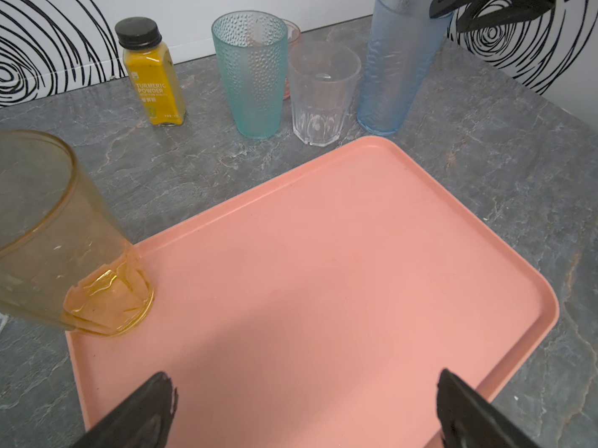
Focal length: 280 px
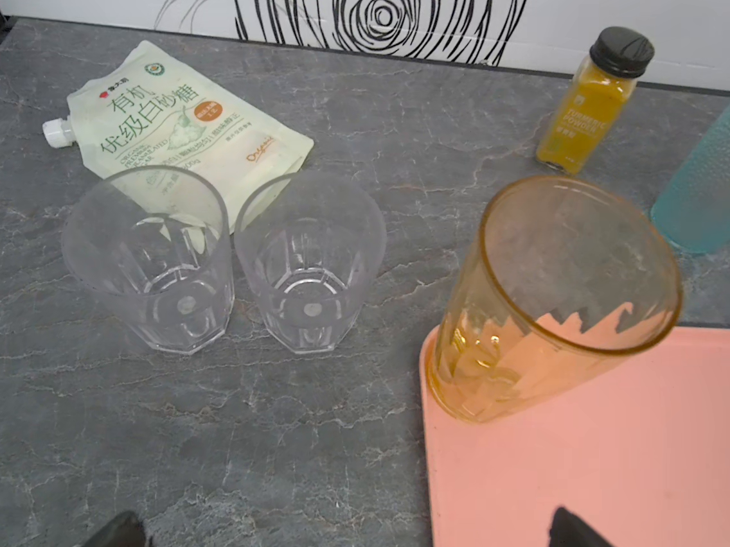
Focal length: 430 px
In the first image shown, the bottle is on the left.
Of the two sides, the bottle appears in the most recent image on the right.
